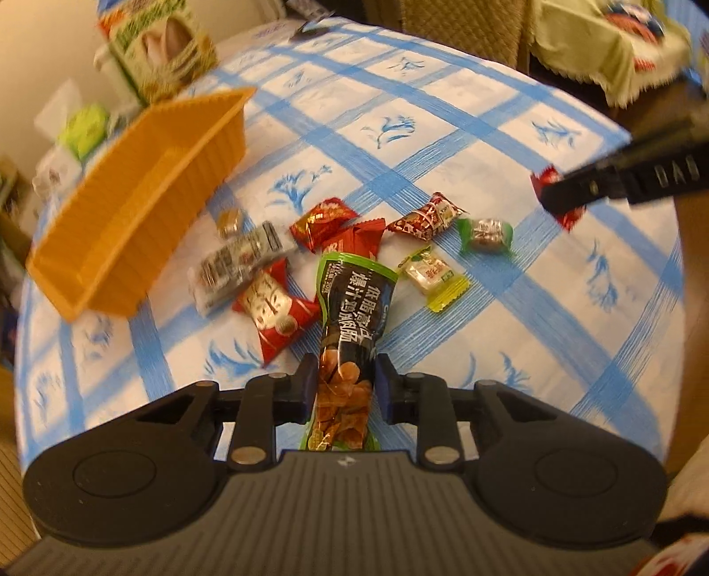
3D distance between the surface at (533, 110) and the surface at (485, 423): 0.340 m
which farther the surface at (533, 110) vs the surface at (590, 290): The surface at (533, 110)
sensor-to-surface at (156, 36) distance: 0.412 m
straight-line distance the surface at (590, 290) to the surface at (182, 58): 0.729 m
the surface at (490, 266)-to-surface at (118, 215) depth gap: 0.139 m
